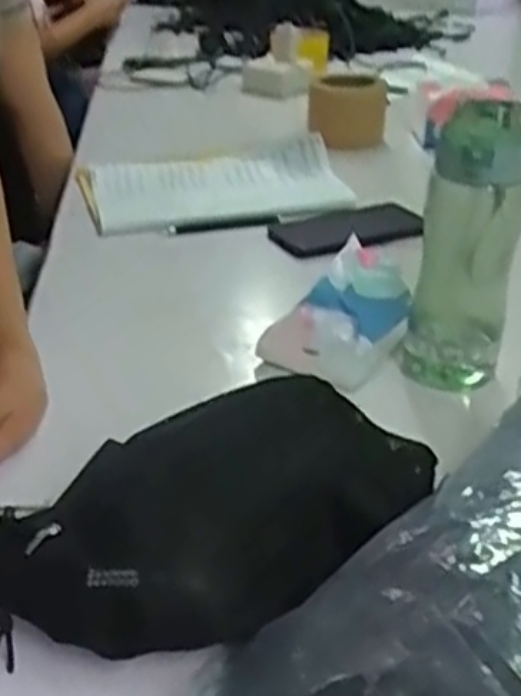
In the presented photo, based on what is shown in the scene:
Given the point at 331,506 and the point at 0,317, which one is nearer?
the point at 331,506

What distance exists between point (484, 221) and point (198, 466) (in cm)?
33.1

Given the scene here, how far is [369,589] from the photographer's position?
0.417 metres

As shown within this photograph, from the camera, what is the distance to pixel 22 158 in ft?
3.830

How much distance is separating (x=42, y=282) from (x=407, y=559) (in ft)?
1.903

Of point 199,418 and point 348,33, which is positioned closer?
point 199,418

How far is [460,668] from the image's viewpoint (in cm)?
35.5

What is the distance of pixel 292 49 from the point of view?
1560 millimetres

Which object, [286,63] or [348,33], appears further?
[348,33]

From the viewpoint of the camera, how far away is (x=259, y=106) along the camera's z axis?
1.574 m

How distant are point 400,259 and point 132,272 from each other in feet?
0.892

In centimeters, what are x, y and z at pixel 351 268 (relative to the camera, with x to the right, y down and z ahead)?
(7.2, -6.3, 74.5)

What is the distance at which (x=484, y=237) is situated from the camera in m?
0.707

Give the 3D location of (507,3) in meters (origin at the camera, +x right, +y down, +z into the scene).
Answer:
(0.583, -0.815, 2.285)

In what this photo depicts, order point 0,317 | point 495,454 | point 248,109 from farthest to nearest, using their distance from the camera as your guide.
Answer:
point 248,109
point 0,317
point 495,454

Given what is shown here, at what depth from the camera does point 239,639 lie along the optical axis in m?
0.455

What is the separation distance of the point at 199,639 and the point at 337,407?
171 mm

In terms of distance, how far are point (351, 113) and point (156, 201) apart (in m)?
0.328

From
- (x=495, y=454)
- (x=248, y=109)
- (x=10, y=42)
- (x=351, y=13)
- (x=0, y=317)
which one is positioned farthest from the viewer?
(x=351, y=13)

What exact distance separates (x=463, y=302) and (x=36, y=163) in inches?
27.04

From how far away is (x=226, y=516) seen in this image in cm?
47.1

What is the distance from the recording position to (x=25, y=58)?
3.554ft

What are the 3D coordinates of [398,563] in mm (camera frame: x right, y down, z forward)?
(64, 101, 425)
